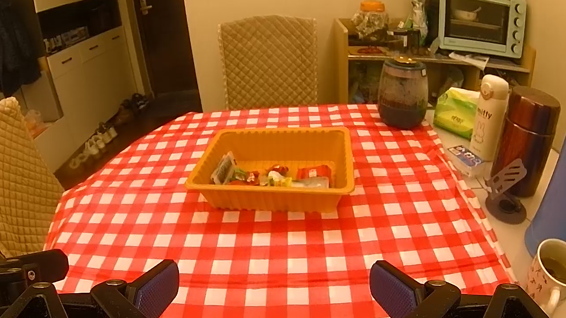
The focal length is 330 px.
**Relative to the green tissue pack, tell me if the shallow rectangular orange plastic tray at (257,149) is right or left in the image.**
left

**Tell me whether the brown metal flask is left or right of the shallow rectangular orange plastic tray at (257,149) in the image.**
right

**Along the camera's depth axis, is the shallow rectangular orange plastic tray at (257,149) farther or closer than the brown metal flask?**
farther

